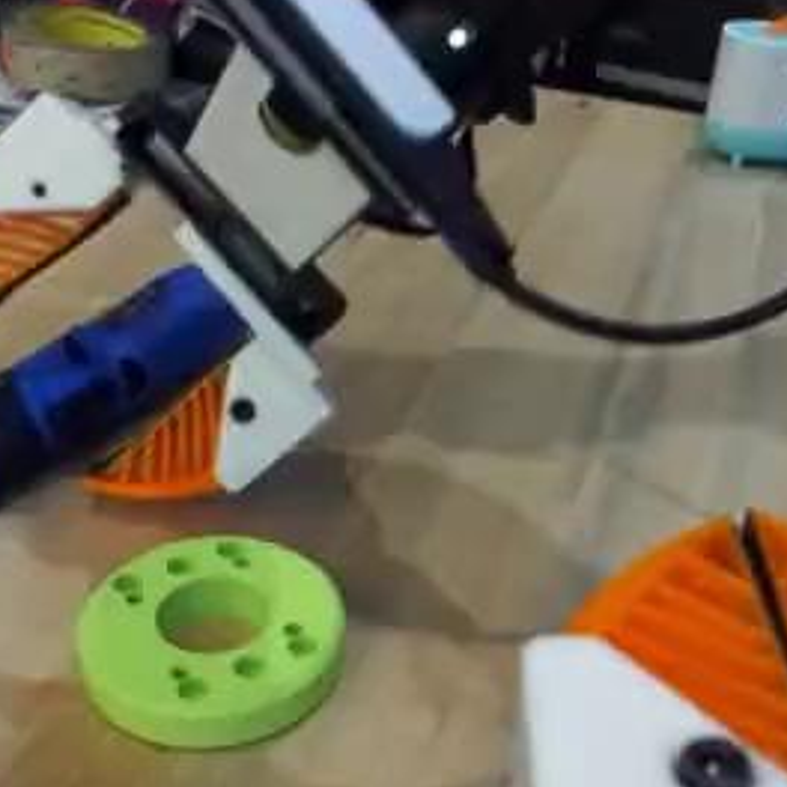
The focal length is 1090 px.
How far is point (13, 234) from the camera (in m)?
0.405
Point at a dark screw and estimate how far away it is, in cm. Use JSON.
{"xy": [710, 782], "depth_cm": 11.3}
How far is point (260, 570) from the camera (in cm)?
38.8
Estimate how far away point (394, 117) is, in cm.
30.1
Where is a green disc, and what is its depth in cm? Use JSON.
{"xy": [213, 615], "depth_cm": 38.8}
